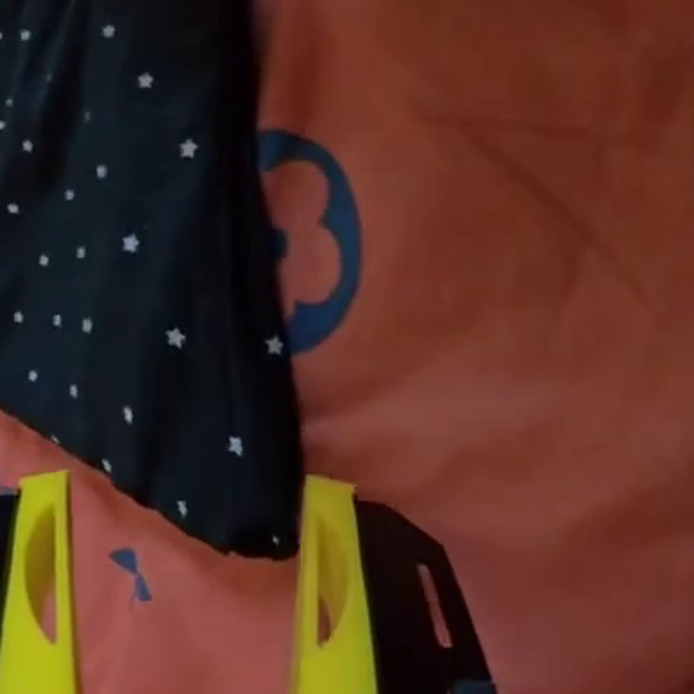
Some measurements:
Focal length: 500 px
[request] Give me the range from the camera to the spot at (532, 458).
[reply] Estimated at 116 millimeters.
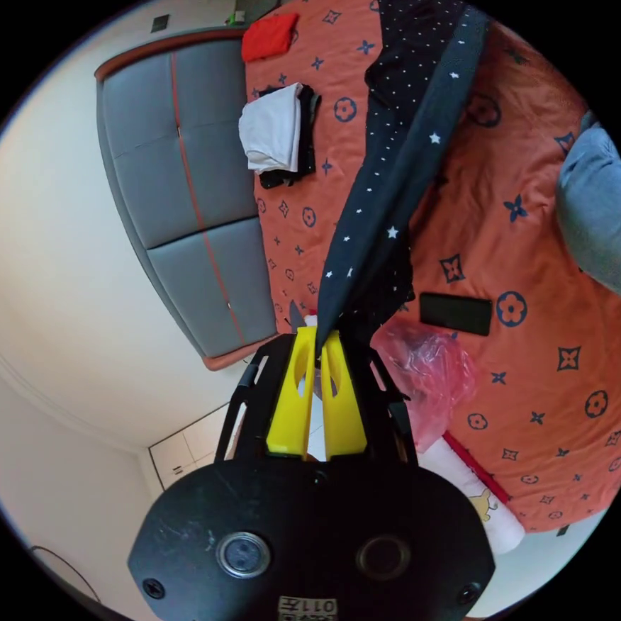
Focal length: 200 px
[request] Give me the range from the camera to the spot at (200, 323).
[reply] Estimated at 1044 millimeters.
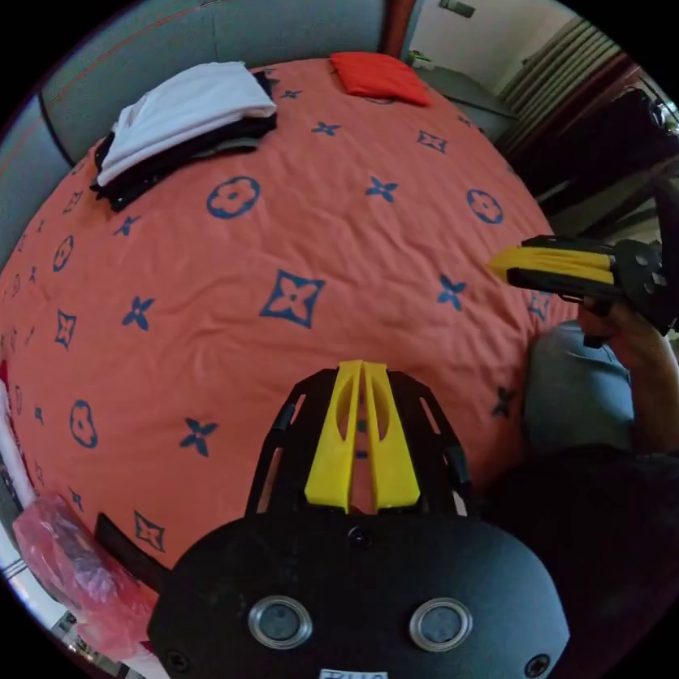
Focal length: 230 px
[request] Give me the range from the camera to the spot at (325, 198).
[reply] Estimated at 244 millimeters.
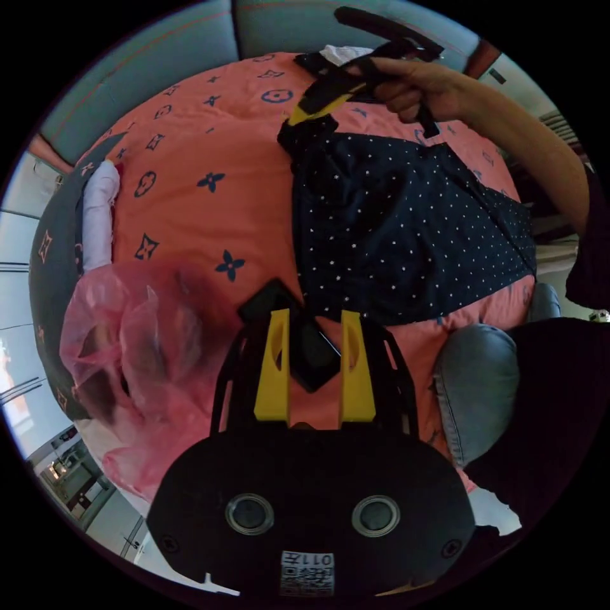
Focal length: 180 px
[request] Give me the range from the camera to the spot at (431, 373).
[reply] Estimated at 301 millimeters.
